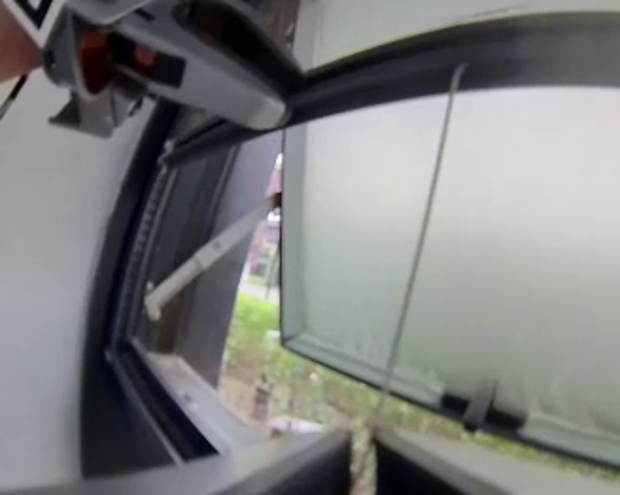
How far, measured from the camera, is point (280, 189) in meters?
0.546

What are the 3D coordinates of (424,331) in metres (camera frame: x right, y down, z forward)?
(0.168, 0.123, 0.384)

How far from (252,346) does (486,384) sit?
2.274 m

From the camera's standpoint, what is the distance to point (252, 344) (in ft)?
7.664

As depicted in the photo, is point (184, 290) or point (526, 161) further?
point (184, 290)

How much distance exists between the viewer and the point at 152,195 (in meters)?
0.385

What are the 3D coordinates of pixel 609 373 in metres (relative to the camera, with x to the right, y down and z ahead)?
(0.348, 0.136, 0.202)

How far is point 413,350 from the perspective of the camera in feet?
1.297

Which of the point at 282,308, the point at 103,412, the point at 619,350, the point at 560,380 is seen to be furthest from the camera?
the point at 282,308

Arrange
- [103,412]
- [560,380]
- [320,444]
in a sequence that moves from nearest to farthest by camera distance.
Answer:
[320,444]
[560,380]
[103,412]

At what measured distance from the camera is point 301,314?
0.579 m

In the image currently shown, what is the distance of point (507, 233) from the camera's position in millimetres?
306

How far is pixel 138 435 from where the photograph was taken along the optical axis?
0.254 m

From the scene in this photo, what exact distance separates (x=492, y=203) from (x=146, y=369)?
47.0cm

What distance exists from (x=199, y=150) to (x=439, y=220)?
0.310 meters

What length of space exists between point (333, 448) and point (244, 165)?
51.8 cm

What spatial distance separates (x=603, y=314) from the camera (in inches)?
8.53

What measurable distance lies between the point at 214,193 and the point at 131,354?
28.3 cm

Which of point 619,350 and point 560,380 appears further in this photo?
point 560,380

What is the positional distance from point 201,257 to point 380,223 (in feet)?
0.951

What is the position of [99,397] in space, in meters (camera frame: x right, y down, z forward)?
(-0.336, 0.216, 0.364)

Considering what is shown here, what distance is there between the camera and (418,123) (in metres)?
0.393

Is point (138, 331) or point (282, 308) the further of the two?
point (282, 308)
